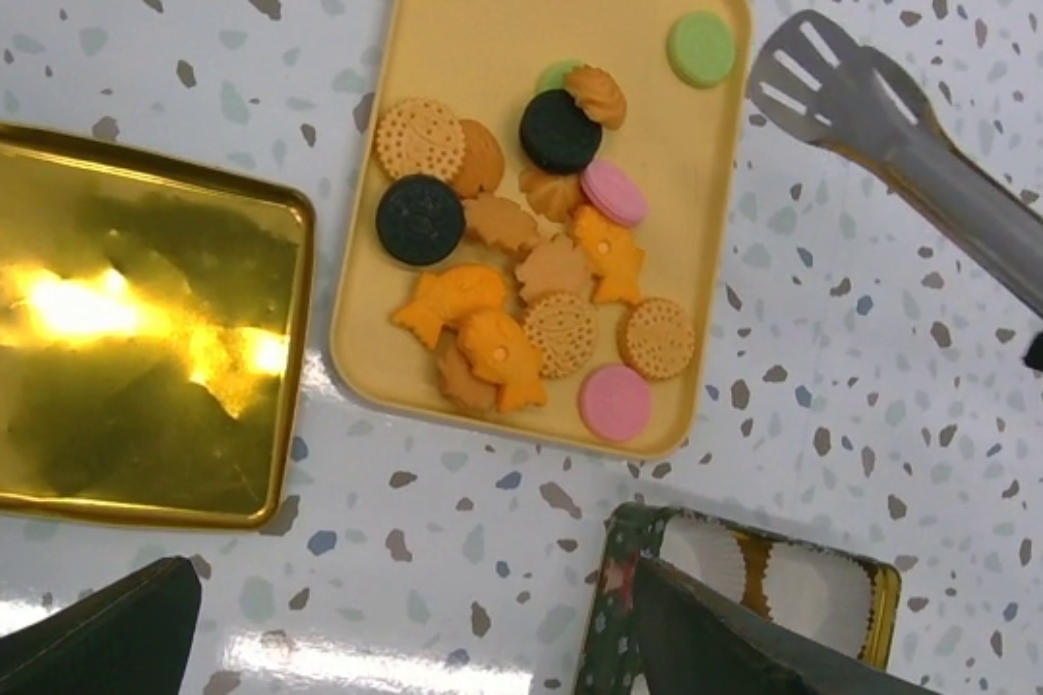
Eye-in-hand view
**Teleop here, how wide is the black cookie at x=560, y=138 so I can set the jaws?**
around 1.8 inches

**what depth is the orange fish-shaped cookie at x=469, y=289 at**
around 15.6 inches

**How far is the black cookie at x=560, y=138 away from the yellow tray at x=95, y=362?**
around 10.5 inches

